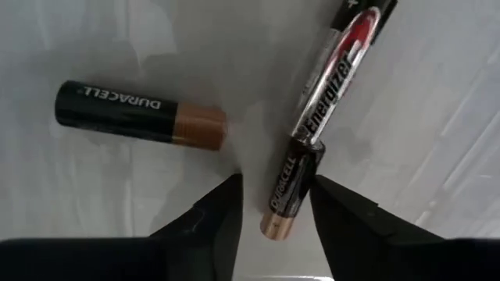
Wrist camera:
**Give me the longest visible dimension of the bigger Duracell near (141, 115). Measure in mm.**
It comes to about 50 millimeters.

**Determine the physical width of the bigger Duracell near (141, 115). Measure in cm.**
It's about 1.3 centimeters across.

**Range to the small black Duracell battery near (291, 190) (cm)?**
9.7 centimeters or so.

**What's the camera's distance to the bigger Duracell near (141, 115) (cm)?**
Around 7.6 centimeters.

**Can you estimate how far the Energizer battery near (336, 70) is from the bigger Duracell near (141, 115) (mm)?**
I get 62 millimeters.

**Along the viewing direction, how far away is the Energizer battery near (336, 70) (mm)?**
The camera is 81 millimeters from the Energizer battery near (336, 70).

